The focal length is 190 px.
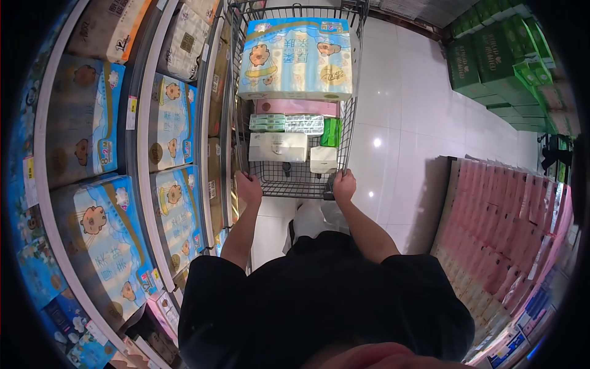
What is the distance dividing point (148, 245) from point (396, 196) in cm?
161.5

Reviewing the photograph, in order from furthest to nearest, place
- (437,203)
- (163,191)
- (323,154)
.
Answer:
(437,203) → (323,154) → (163,191)

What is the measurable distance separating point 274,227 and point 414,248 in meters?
1.270

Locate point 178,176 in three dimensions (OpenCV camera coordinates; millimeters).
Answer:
(-461, -22, 634)

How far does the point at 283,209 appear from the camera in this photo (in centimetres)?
149.3

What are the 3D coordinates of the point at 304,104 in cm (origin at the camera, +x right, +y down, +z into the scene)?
(3.0, -31.4, 72.1)

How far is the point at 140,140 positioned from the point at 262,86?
39.6 cm

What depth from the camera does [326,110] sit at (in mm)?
711

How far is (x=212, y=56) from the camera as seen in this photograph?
25.89 inches

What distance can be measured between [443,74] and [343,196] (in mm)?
1560

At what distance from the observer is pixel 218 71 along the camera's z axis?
0.816 meters

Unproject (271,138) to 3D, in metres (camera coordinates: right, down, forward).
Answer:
(-0.093, -0.157, 0.668)

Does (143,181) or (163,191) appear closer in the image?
(143,181)

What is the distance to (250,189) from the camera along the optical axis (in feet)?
2.042

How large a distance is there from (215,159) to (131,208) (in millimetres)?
605

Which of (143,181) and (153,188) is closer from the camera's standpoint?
(143,181)

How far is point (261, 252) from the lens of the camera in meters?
1.478

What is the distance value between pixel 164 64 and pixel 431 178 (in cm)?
184.5

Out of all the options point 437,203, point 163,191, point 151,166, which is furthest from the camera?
point 437,203

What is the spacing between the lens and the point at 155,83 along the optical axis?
43.0cm

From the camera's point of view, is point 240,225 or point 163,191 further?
point 163,191

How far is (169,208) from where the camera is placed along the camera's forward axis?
0.580 metres

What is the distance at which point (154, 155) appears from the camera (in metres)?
0.506
